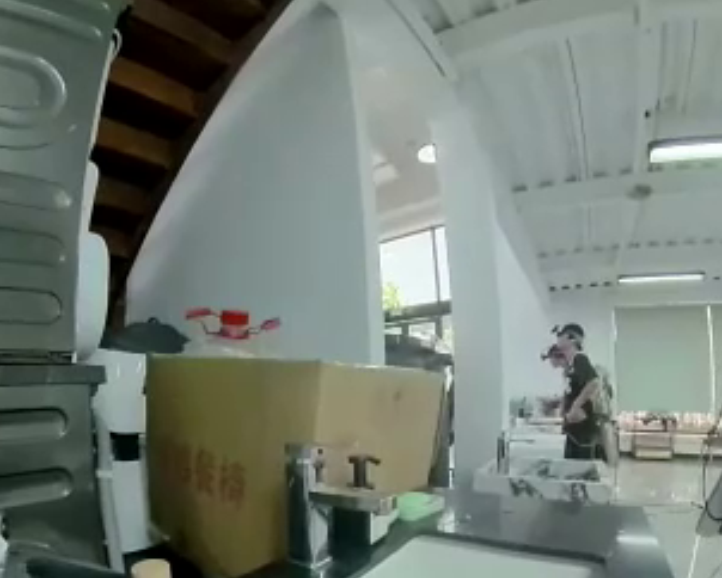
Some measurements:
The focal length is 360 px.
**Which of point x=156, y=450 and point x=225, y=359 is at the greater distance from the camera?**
point x=156, y=450

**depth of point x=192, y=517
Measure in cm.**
59

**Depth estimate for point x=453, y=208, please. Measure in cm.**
208

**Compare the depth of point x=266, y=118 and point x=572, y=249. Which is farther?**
point x=572, y=249

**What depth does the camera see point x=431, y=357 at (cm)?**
184

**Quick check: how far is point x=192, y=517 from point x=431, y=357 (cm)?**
144

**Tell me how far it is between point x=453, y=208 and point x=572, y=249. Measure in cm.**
356

